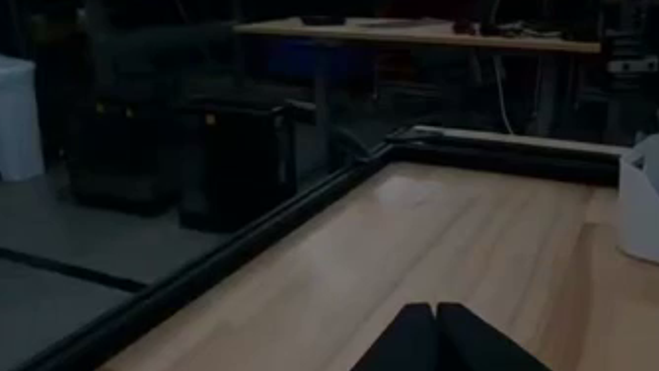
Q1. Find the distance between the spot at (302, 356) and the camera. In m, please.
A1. 0.40

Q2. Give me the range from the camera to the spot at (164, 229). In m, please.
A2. 2.58

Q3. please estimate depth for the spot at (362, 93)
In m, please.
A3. 3.86

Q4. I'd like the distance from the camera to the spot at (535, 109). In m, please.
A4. 2.79

